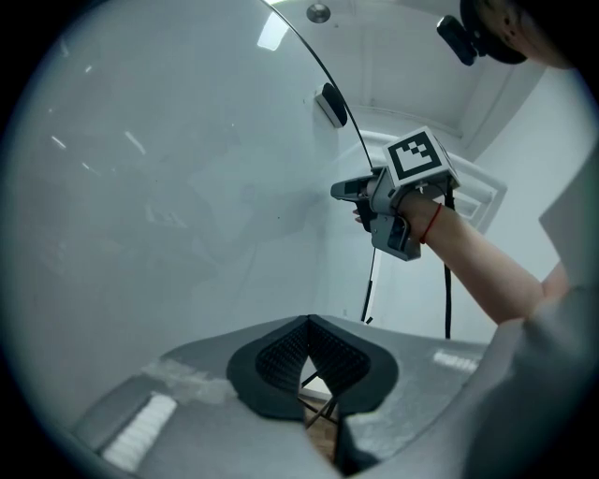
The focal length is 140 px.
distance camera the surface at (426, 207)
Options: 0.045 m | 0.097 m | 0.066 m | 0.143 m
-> 0.143 m
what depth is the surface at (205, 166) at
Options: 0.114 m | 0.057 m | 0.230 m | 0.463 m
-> 0.114 m
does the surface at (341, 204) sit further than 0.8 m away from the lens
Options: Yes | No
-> No
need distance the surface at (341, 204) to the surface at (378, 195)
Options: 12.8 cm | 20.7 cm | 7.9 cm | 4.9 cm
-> 20.7 cm
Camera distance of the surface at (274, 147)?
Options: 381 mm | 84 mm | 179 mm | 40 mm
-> 179 mm
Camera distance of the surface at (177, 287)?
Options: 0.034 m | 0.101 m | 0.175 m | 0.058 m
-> 0.101 m
